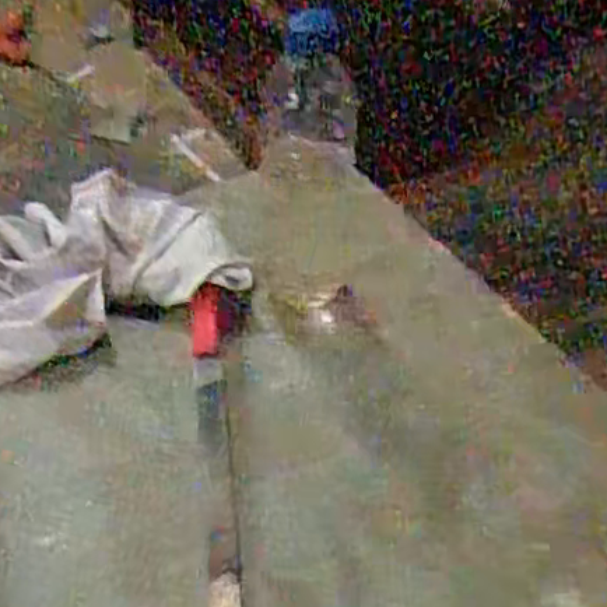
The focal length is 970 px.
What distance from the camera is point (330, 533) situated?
23.61 inches

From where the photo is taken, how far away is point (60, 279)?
702 mm

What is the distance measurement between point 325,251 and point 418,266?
7.6cm

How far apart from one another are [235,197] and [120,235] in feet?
0.312

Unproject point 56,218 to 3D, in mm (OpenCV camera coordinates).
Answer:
(-189, -65, 740)

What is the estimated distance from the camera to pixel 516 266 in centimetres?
72.3

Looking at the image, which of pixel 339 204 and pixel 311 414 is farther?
pixel 339 204

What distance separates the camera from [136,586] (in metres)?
0.558

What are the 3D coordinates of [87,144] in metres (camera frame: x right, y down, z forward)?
(-0.170, -0.125, 0.758)

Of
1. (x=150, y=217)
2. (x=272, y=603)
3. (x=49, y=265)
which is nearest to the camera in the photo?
(x=272, y=603)

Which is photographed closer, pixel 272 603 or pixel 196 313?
pixel 272 603

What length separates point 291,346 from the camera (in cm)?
70.0

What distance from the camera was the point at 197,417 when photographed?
0.653m

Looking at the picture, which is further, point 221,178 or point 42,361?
point 221,178

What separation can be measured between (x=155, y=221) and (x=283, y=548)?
0.996 ft

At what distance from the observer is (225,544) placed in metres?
0.584

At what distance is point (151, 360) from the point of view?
26.68 inches

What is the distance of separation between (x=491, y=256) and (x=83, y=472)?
0.341 m

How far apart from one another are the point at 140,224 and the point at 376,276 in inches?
7.60

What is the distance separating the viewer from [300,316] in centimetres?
72.2

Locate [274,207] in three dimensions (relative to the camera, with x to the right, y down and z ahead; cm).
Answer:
(-2.2, -7.5, 75.7)

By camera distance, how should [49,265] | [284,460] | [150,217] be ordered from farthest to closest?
[150,217] → [49,265] → [284,460]

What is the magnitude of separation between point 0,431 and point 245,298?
7.65 inches
